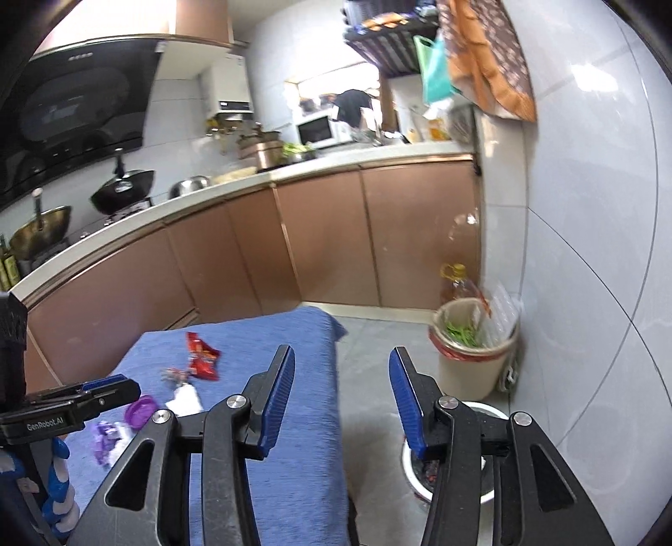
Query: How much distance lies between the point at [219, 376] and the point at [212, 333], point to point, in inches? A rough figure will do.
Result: 7 in
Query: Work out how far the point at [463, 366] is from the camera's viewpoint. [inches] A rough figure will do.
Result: 27 in
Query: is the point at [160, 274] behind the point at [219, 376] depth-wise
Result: Yes
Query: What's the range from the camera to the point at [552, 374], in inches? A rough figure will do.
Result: 15 in
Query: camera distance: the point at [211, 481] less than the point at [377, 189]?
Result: Yes
